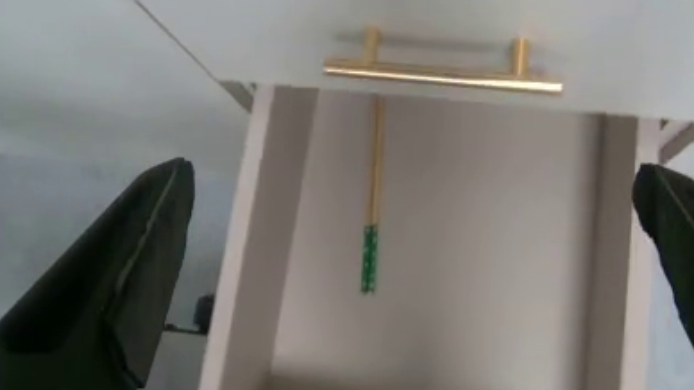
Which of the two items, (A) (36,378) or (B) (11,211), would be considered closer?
(A) (36,378)

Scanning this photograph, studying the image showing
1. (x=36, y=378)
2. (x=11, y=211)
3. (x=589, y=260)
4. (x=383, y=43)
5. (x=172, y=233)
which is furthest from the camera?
(x=11, y=211)

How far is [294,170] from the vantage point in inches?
23.82

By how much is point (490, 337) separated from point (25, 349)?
0.555 meters

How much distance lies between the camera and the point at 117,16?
15.54 inches

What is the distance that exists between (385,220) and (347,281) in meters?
0.075

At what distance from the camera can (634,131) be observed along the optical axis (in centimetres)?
48.3

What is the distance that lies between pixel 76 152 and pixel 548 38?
0.780m

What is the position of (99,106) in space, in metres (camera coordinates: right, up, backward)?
(-0.260, 0.093, -0.629)

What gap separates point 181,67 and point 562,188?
38.5 centimetres

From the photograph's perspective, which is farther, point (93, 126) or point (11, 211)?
point (11, 211)

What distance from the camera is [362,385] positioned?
0.600 meters

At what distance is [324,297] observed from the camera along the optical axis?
2.036 ft

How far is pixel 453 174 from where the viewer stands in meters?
0.618

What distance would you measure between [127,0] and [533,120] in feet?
1.368

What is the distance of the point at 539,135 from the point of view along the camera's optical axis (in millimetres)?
610

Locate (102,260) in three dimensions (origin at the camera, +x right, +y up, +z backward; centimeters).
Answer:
(-3.7, -1.0, -9.0)

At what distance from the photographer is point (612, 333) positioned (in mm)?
478

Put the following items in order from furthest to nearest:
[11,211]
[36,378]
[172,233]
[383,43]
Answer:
[11,211]
[383,43]
[172,233]
[36,378]

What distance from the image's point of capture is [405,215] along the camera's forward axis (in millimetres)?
619

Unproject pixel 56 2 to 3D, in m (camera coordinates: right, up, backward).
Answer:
(-0.187, 0.124, -0.384)

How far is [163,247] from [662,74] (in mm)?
365

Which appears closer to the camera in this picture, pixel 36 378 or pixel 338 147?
pixel 36 378
